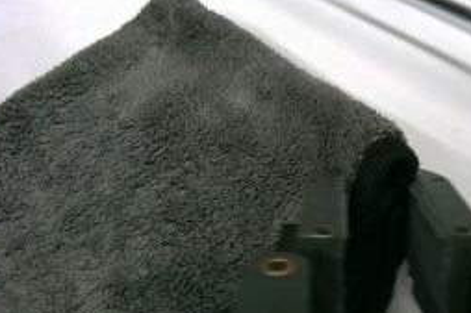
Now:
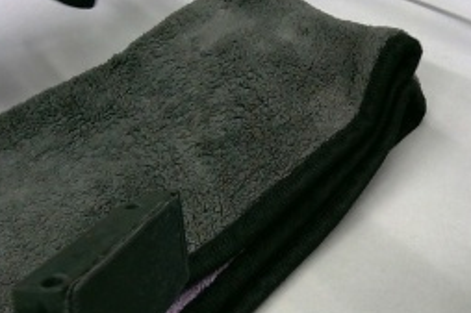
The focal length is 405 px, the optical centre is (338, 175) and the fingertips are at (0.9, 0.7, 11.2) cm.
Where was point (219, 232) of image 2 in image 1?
out of view
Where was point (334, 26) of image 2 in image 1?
[306, 92]
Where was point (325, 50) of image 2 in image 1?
[294, 131]
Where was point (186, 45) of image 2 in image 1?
[100, 108]
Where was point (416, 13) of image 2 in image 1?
[414, 59]
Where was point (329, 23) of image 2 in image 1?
[299, 85]
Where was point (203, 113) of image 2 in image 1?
[116, 232]
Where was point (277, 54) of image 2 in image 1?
[227, 133]
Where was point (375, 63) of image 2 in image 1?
[359, 171]
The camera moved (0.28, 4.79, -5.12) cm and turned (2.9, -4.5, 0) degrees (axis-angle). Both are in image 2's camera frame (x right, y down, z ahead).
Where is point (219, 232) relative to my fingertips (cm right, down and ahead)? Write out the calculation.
In image 1: out of view, so can't triangulate
Estimated depth ≈ 13.7 cm
Right of the camera = (x - centre x) × depth / focal length = (219 - 338) × 13.7 / 405 = -4.0 cm
Down from the camera = (y - centre y) × depth / focal length = (232 - 175) × 13.7 / 405 = 1.9 cm
Offset = (right, down, depth) - fingertips = (-4.0, 1.9, 13.7) - (0.9, 0.7, 11.2) = (-4.9, 1.2, 2.5) cm
Would closing now pinch that exact spot? no
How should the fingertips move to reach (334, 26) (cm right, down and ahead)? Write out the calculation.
In image 1: (306, 92)
Lens distortion: small
With the camera's turn undone = (306, 92) rotated by (-2.9, 4.5, 0) degrees = (338, 113)
Parallax in y = 113 - 26 = 87 px
Pixels from centre = 113 - 175 = -62 px
Depth = (focal length × move down - pixels from centre × move ahead) / parallax = (405 × 4.79 - (-62) × (-5.12)) / 87 = (1939.95 - 317.44) / 87 = 1622.51 / 87 = 18.6 cm
Right of the camera = (x - centre x) × depth / focal length = (334 - 338) × 18.6 / 405 = -0.2 cm
Down from the camera = (y - centre y) × depth / focal length = (26 - 175) × 18.6 / 405 = -6.8 cm
Offset = (right, down, depth) - fingertips = (-0.2, -6.8, 18.6) - (0.9, 0.7, 11.2) = (-1.1, -7.5, 7.4) cm
Would closing now pinch that exact spot? no
